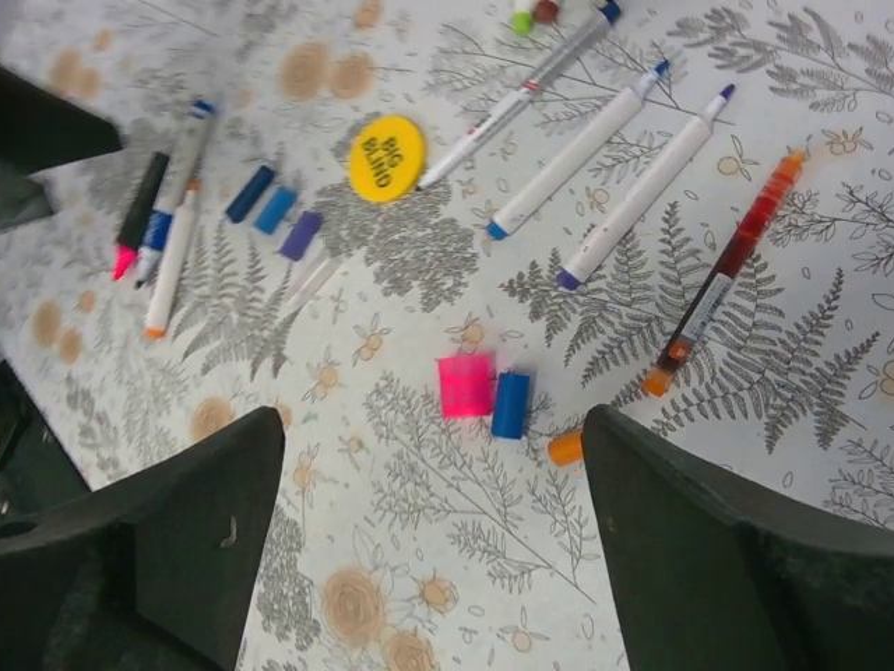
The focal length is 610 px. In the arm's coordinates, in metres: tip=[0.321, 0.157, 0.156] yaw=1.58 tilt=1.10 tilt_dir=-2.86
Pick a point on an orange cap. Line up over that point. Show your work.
Orange cap: pixel (566, 453)
Spot straight below the gripper: (588, 426)
Error right in the image ~ -0.008 m
Error up in the image ~ -0.012 m
Image right, in the arm's axes = (cos(yaw), sin(yaw)) = (cos(1.58), sin(1.58)) = (-0.009, 1.000)
Image up, in the arm's axes = (-sin(yaw), cos(yaw)) = (-1.000, -0.009)
Move = error right * image right + error up * image up = -0.008 * (-0.009, 1.000) + (-0.012) * (-1.000, -0.009) = (0.012, -0.008) m
Target = tip + move = (0.321, 0.157) + (0.012, -0.008) = (0.333, 0.149) m
Distance to move = sqrt(0.012**2 + (-0.008)**2) = 0.014 m
Lined up already (within 0.02 m)? 0.014 < 0.02, so yes
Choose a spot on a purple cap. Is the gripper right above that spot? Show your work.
Purple cap: pixel (295, 245)
Spot straight below the gripper: (588, 426)
Error right in the image ~ -0.167 m
Error up in the image ~ 0.110 m
Image right, in the arm's axes = (cos(yaw), sin(yaw)) = (cos(1.58), sin(1.58)) = (-0.009, 1.000)
Image up, in the arm's axes = (-sin(yaw), cos(yaw)) = (-1.000, -0.009)
Move = error right * image right + error up * image up = -0.167 * (-0.009, 1.000) + 0.110 * (-1.000, -0.009) = (-0.108, -0.168) m
Target = tip + move = (0.321, 0.157) + (-0.108, -0.168) = (0.213, -0.011) m
Distance to move = sqrt((-0.108)**2 + (-0.168)**2) = 0.200 m
Lined up (within 0.02 m)? 0.200 >= 0.02, so no
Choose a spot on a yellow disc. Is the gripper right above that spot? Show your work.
Yellow disc: pixel (386, 161)
Spot straight below the gripper: (588, 426)
Error right in the image ~ -0.105 m
Error up in the image ~ 0.150 m
Image right, in the arm's axes = (cos(yaw), sin(yaw)) = (cos(1.58), sin(1.58)) = (-0.009, 1.000)
Image up, in the arm's axes = (-sin(yaw), cos(yaw)) = (-1.000, -0.009)
Move = error right * image right + error up * image up = -0.105 * (-0.009, 1.000) + 0.150 * (-1.000, -0.009) = (-0.149, -0.106) m
Target = tip + move = (0.321, 0.157) + (-0.149, -0.106) = (0.172, 0.051) m
Distance to move = sqrt((-0.149)**2 + (-0.106)**2) = 0.183 m
Lined up (within 0.02 m)? 0.183 >= 0.02, so no
